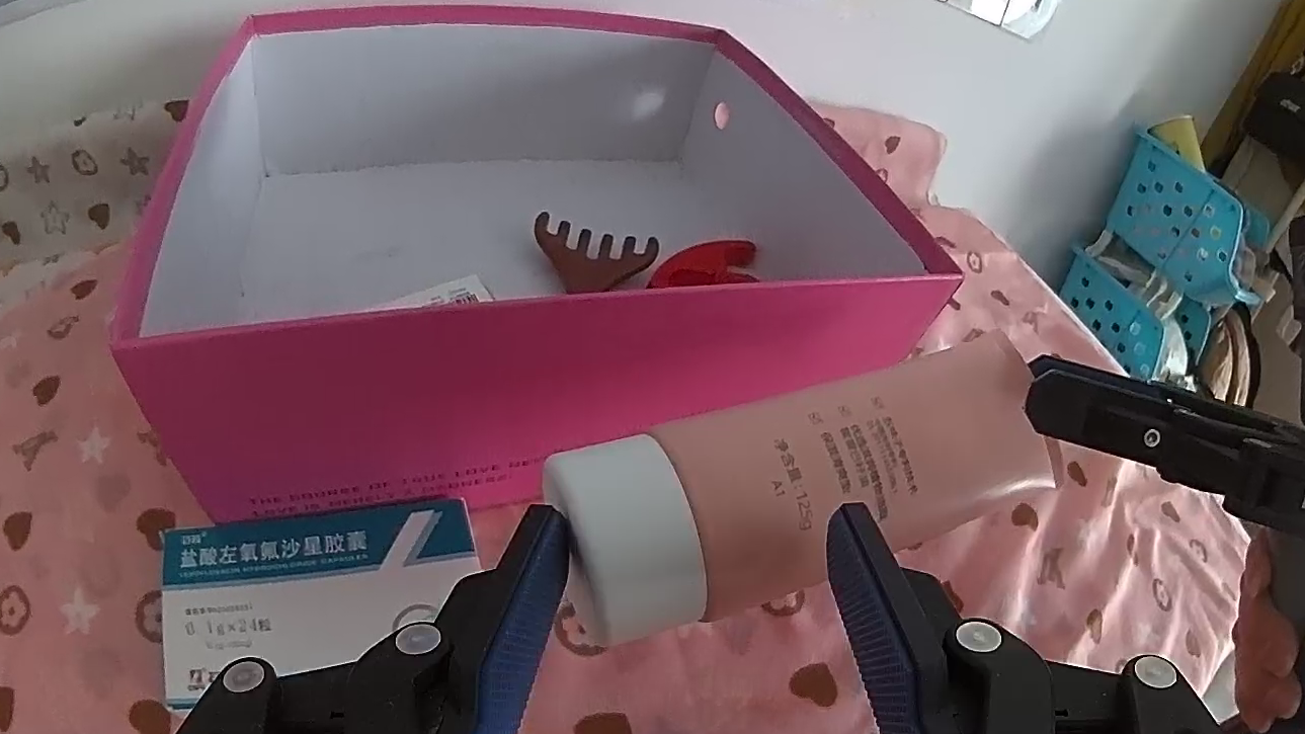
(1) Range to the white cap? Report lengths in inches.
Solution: 4.4 in.
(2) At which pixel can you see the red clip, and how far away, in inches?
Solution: (708,263), 13.1 in
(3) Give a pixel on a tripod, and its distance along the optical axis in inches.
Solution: Not in view.
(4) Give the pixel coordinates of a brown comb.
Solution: (591,272)
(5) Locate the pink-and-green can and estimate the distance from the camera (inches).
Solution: No pink-and-green can visible.
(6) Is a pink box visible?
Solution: Yes.
